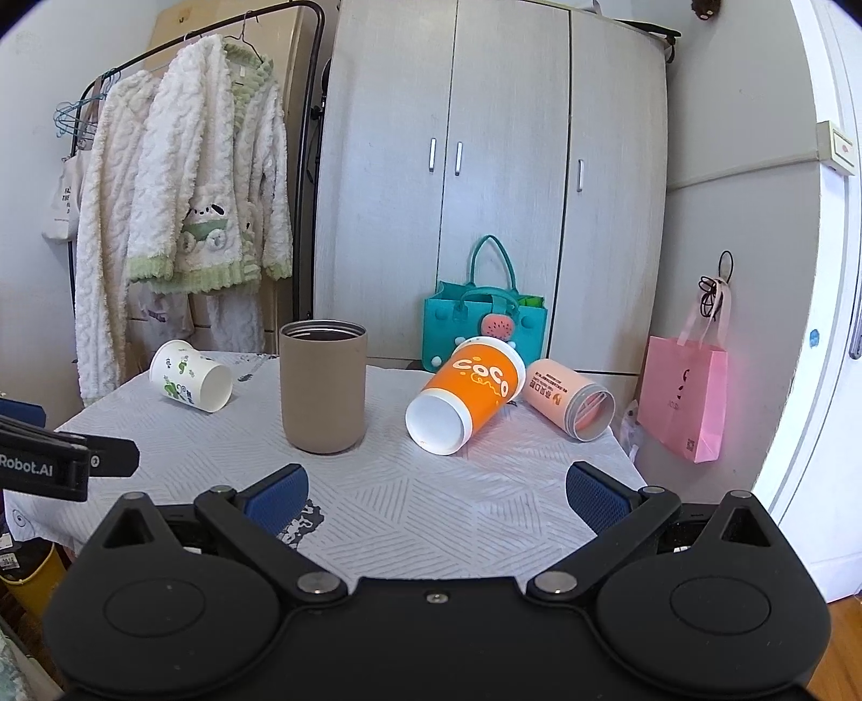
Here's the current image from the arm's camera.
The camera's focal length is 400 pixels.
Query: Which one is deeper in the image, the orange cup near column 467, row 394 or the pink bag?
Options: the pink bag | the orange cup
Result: the pink bag
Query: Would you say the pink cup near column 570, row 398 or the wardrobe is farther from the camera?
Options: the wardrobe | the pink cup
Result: the wardrobe
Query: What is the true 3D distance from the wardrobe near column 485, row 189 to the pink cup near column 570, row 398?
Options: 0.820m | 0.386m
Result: 0.820m
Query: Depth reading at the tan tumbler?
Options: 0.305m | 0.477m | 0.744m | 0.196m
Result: 0.305m
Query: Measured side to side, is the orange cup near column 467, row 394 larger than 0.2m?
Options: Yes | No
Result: No
